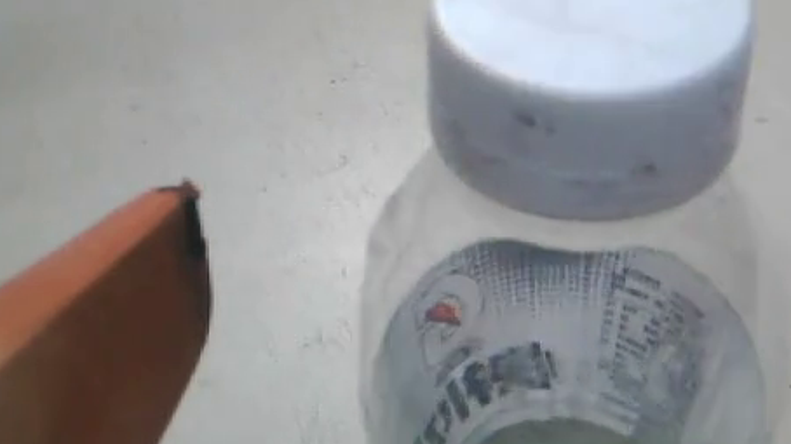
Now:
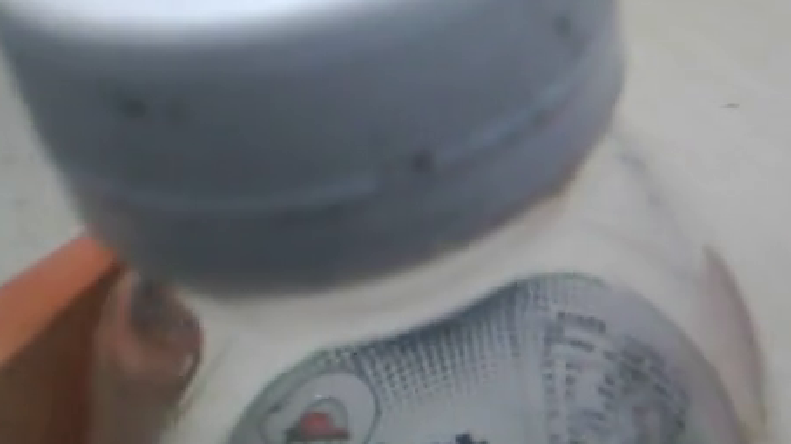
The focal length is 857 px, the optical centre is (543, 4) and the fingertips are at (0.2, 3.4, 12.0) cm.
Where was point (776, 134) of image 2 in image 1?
out of view
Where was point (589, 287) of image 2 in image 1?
[663, 258]
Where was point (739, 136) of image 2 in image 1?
[761, 145]
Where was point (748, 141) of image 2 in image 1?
[767, 151]
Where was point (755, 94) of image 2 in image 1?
[780, 111]
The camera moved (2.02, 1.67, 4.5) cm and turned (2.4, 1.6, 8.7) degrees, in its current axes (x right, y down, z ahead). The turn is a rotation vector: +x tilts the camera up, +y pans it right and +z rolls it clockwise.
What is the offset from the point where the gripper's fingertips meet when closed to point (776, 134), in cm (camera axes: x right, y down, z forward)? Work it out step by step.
Match in image 1: out of view, so can't triangulate
Estimated depth ≈ 35.3 cm
Right of the camera = (x - centre x) × depth / focal length = (776 - 543) × 35.3 / 857 = 9.6 cm
Down from the camera = (y - centre y) × depth / focal length = (134 - 4) × 35.3 / 857 = 5.4 cm
Offset = (right, down, depth) - fingertips = (9.6, 5.4, 35.3) - (0.2, 3.4, 12.0) = (9.4, 2.0, 23.3) cm
Would the fingertips close on that exact spot? no
